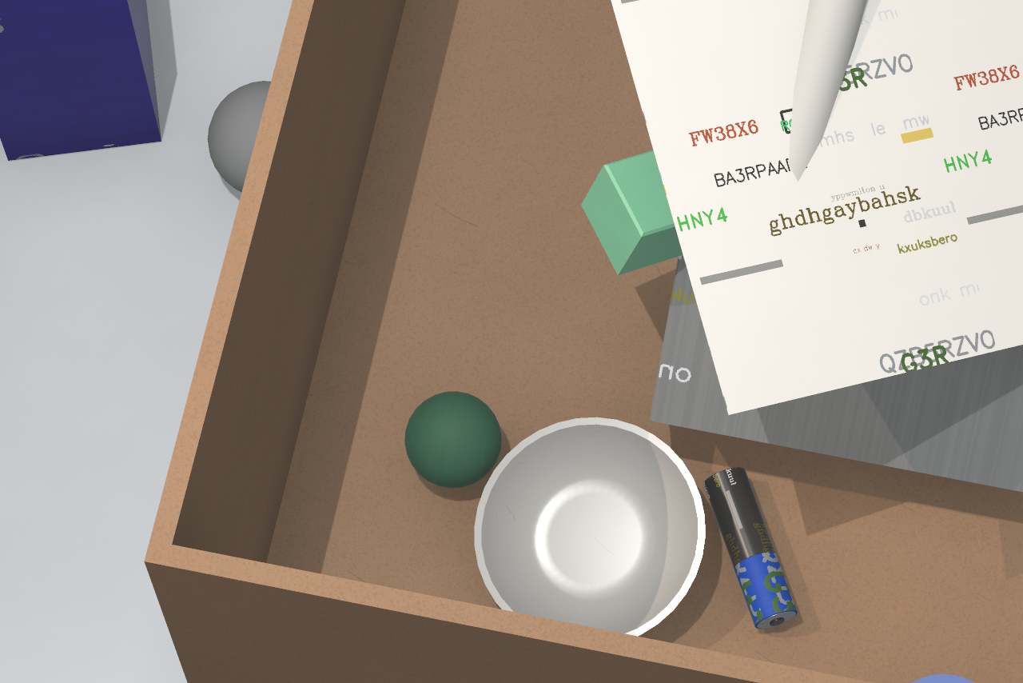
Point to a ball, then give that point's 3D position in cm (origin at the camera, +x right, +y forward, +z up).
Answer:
(453, 439), at (-2.3, 124.1, -4.0)

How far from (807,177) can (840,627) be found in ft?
0.649

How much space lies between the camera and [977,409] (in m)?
1.216

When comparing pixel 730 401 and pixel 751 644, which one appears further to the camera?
pixel 751 644

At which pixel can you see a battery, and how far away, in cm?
[750,548], 124.4 cm

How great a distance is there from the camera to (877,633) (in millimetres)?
1249

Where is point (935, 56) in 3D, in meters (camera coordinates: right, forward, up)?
(0.165, 1.194, 0.111)

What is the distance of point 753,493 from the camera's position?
1.258 metres

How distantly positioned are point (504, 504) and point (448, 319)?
92mm

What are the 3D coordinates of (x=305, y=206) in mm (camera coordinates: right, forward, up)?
(-80, 1187, 52)

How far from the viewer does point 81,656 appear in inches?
49.18

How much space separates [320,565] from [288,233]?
169 mm

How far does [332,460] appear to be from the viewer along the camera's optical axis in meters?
1.278

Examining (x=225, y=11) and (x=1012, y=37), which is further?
(x=225, y=11)

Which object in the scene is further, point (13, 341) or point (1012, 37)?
point (13, 341)

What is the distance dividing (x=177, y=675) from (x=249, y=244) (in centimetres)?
24.3

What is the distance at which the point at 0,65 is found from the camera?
125.5 centimetres

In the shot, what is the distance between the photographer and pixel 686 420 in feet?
4.054

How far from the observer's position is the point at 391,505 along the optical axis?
1.271 meters
